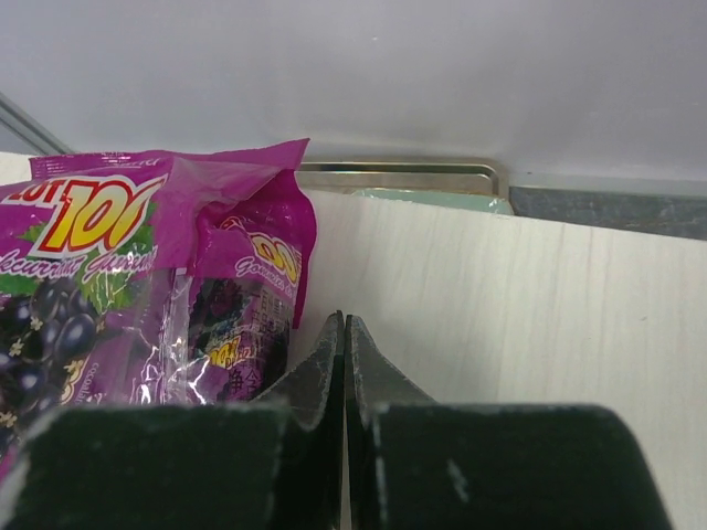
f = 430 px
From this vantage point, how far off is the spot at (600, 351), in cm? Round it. 14 centimeters
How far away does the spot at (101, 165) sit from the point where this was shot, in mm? 159 millimeters
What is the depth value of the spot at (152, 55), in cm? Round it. 52 centimeters
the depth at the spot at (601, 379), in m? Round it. 0.14 meters
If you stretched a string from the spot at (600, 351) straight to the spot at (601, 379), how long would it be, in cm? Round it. 1 centimeter
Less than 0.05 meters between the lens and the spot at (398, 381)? no
